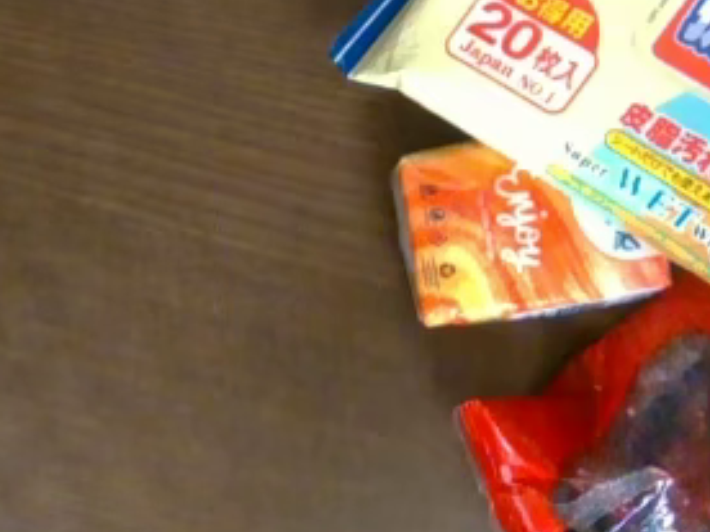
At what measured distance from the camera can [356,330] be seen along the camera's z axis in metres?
0.291

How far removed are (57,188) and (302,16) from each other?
0.340ft

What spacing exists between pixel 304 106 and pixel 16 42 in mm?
104

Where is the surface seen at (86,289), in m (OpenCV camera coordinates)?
(-0.096, 0.008, 0.287)

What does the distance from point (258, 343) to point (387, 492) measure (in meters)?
0.069

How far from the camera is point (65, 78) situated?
28.3 centimetres

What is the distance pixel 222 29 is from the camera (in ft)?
0.930

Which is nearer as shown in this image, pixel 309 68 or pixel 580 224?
pixel 580 224

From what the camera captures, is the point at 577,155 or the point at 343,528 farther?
the point at 343,528

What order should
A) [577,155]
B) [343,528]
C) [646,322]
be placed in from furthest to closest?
[343,528], [646,322], [577,155]

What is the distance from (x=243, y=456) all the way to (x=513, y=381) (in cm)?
9.6

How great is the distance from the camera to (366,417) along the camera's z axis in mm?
293

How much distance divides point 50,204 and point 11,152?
23 mm

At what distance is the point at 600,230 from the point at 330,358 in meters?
0.095

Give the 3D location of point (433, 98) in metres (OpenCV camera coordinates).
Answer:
(0.022, -0.049, 0.255)

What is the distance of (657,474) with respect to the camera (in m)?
0.263

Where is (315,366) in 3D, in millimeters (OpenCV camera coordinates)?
(-15, 35, 292)

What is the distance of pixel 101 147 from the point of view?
28.5cm

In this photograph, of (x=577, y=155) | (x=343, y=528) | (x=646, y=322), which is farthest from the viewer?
(x=343, y=528)

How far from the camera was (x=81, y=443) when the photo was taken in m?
0.291

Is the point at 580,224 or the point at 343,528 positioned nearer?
the point at 580,224

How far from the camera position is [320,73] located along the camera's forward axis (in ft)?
0.937

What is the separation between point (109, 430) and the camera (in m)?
0.291
